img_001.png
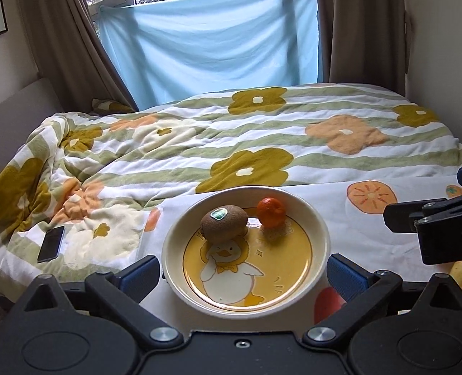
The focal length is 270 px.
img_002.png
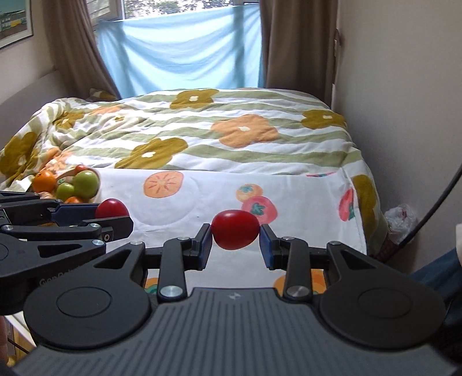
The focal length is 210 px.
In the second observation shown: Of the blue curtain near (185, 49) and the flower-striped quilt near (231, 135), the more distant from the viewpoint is the blue curtain.
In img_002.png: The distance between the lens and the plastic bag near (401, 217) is 60cm.
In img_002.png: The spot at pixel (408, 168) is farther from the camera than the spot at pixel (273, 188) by 23cm.
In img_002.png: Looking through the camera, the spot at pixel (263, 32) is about 117cm away.
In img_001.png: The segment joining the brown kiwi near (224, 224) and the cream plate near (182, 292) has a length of 10cm.
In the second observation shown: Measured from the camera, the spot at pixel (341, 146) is 73cm away.
